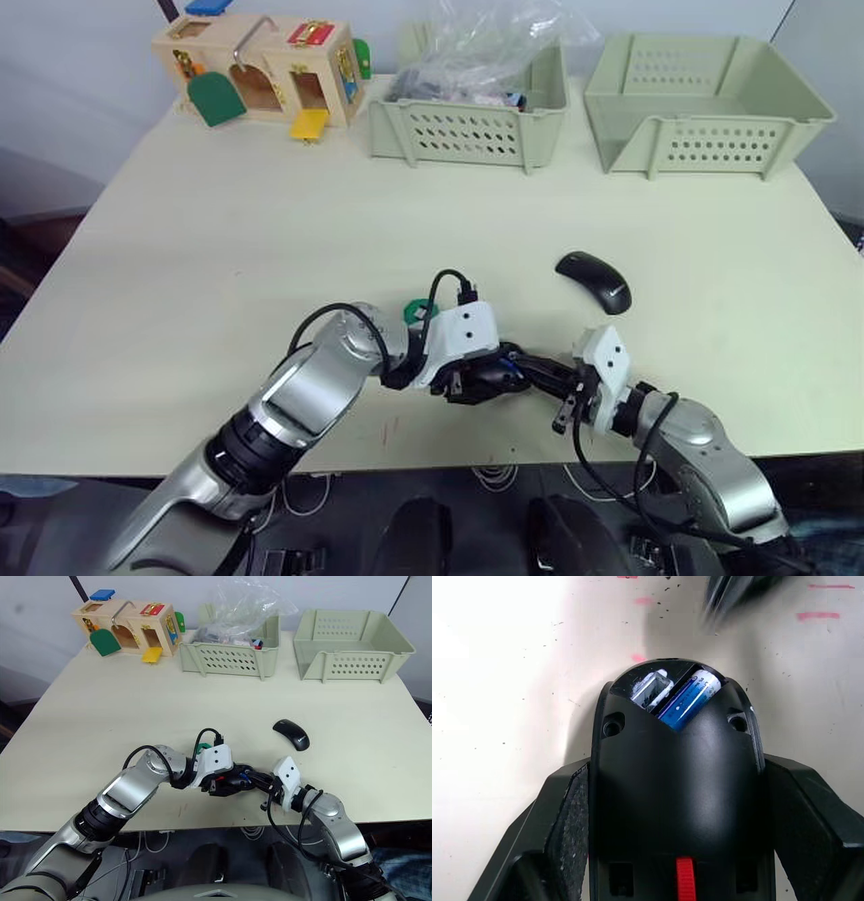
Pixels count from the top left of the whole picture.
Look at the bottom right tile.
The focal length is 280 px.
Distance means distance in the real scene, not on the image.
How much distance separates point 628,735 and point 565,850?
1.45 inches

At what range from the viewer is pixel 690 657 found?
0.123 meters

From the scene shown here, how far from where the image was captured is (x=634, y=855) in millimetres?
75

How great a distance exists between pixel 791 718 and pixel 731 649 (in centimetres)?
4.0

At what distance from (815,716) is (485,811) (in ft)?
0.444

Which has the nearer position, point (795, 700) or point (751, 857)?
point (751, 857)

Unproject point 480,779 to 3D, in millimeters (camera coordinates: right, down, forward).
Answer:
(-65, 16, 105)

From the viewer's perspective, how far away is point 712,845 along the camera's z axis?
0.075m

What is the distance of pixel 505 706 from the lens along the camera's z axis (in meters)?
0.115

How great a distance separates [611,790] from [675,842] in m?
0.023

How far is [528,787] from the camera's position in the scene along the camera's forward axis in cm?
10.4

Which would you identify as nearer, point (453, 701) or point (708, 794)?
point (708, 794)

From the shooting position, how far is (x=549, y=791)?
68mm

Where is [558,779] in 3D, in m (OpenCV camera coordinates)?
(-0.024, 0.011, 0.073)

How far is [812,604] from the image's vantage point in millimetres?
132

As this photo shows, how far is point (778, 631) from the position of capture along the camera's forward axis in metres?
0.128

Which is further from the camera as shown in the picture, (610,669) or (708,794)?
(610,669)
